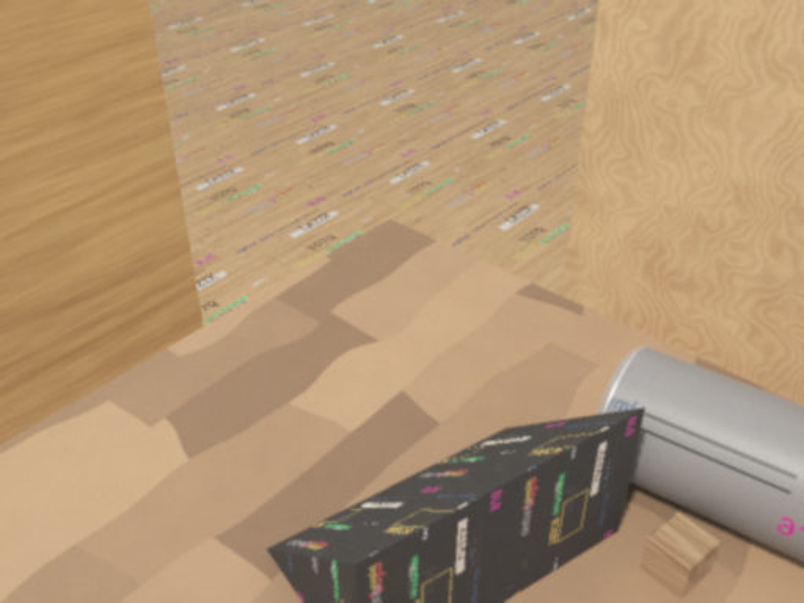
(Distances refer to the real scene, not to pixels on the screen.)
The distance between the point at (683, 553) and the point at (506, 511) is 3.6 inches.
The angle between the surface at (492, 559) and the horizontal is 90°.
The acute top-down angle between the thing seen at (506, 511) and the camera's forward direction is 56°.
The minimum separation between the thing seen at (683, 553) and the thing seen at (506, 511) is 0.8 inches.
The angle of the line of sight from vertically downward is 54°.
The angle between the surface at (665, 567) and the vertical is 0°.
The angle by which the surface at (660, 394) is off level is 26°.
